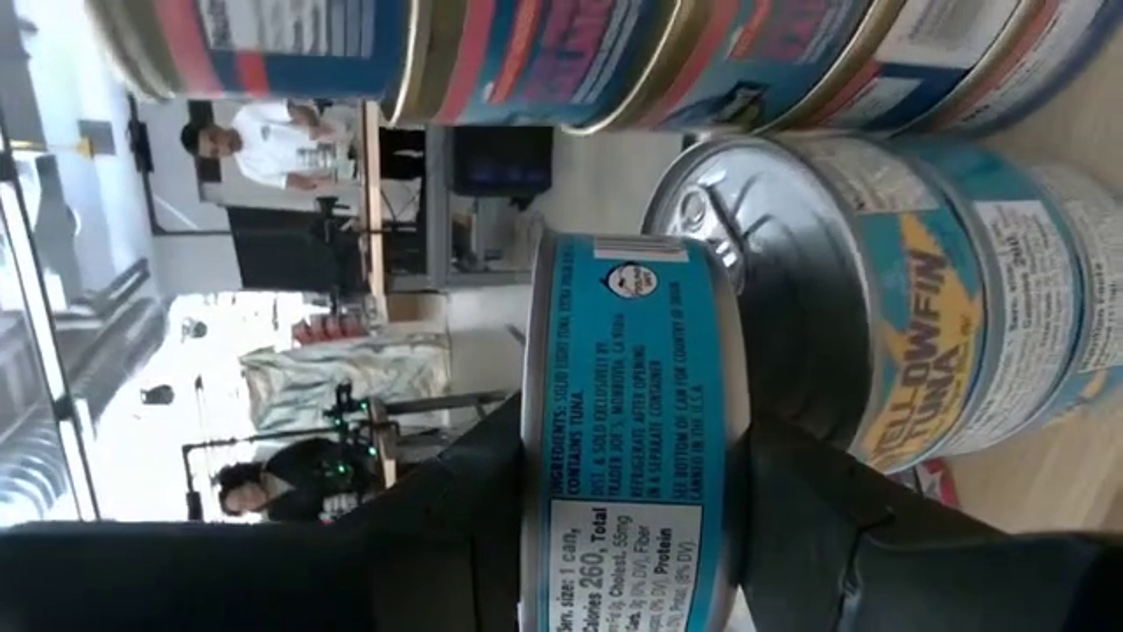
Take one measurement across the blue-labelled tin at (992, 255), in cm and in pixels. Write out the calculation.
Real size: about 6.4 cm
Opposite edges: (978, 147), (1016, 430)
Apparent size = sqrt((1016 - 978)^2 + (430 - 147)^2) = 286 px
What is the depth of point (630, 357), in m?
0.087
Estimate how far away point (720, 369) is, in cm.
8.7
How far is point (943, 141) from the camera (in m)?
0.130
